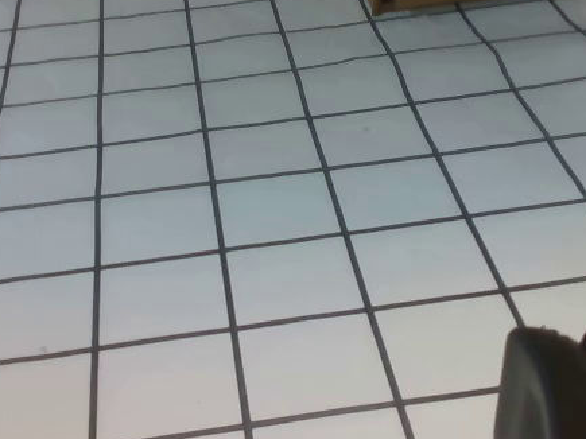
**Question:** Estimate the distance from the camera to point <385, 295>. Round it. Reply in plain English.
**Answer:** The scene depth at point <385, 295> is 28 cm.

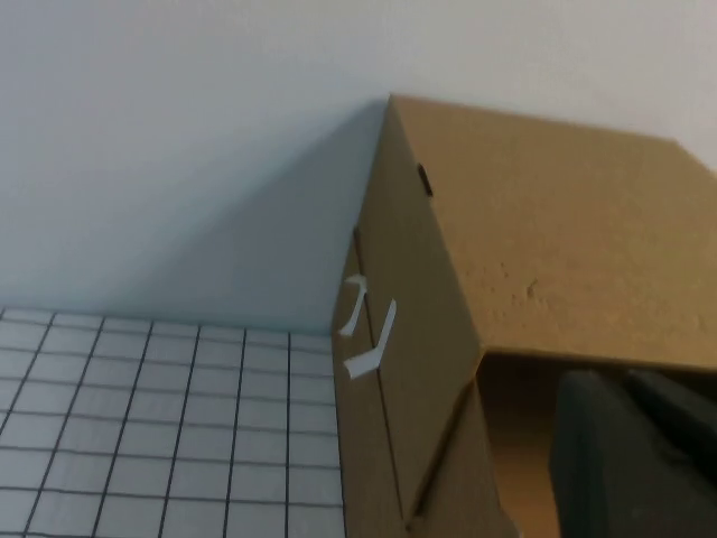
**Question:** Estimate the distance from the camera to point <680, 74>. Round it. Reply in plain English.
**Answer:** The scene depth at point <680, 74> is 58 cm.

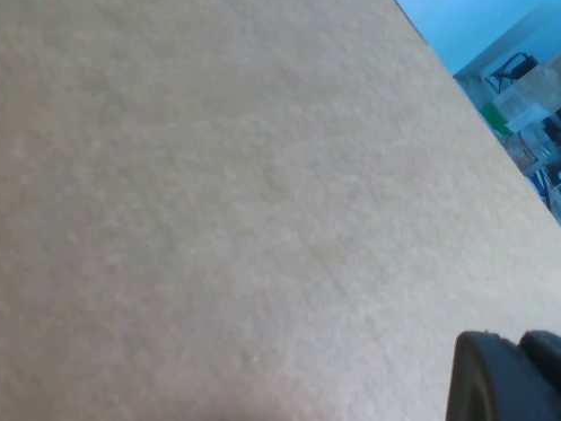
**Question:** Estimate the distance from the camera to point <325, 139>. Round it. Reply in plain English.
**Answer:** The scene depth at point <325, 139> is 23 cm.

